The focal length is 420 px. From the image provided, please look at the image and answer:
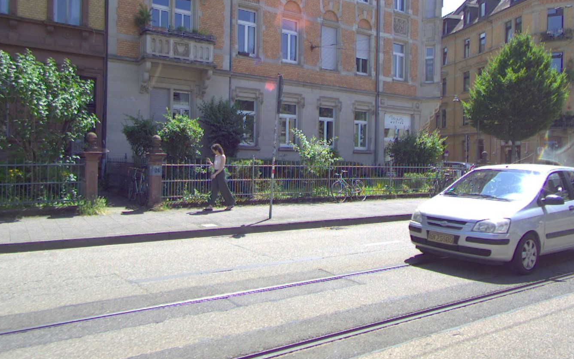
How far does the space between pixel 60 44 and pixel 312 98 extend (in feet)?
39.1

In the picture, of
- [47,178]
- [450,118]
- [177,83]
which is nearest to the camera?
[47,178]

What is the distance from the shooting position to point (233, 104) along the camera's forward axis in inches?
691

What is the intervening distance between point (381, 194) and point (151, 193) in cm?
870

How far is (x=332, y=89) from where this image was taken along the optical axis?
2235 cm

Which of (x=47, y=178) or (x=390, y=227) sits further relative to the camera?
(x=47, y=178)

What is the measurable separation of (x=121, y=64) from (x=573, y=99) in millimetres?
38516

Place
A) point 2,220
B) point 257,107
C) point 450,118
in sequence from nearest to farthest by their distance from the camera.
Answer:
point 2,220 → point 257,107 → point 450,118

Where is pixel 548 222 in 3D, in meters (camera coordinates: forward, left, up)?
(6.74, -3.86, -0.60)

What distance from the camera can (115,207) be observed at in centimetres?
997

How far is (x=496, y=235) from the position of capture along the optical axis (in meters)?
6.50

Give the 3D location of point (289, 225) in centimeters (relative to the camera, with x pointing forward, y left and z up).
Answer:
(1009, -3, -103)

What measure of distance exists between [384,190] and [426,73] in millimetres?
13156

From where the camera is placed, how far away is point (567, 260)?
694 centimetres

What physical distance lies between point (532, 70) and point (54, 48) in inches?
994

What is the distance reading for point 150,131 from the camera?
13198 mm

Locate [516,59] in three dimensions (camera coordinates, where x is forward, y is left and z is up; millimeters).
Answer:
(26697, -13809, 6988)

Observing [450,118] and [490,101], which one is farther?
[450,118]

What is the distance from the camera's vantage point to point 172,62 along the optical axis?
16785 mm

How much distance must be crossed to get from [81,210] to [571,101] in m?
41.3

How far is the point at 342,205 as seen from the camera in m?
12.7

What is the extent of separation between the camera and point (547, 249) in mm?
6643

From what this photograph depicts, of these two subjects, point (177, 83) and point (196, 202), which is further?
point (177, 83)
